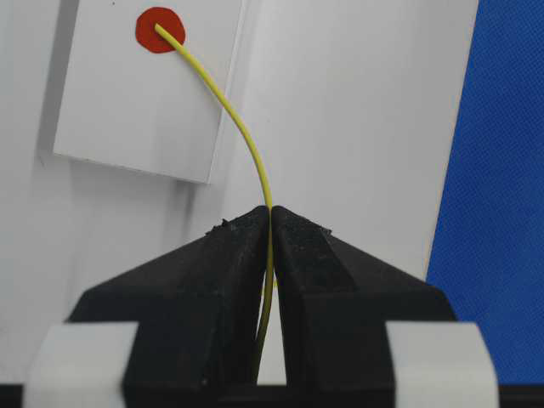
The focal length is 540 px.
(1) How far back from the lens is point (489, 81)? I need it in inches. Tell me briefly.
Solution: Point (489, 81) appears at a camera distance of 8.5 in.
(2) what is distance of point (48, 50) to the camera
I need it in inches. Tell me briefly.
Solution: The z-distance from the camera to point (48, 50) is 8.0 in.
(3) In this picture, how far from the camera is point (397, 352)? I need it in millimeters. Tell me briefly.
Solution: Point (397, 352) lies at roughly 67 mm from the camera.
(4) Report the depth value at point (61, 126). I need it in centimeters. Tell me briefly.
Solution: From the lens, point (61, 126) is about 18.7 cm away.
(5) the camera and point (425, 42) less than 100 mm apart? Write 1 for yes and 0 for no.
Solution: 0
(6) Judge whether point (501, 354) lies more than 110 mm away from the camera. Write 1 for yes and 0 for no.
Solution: 1
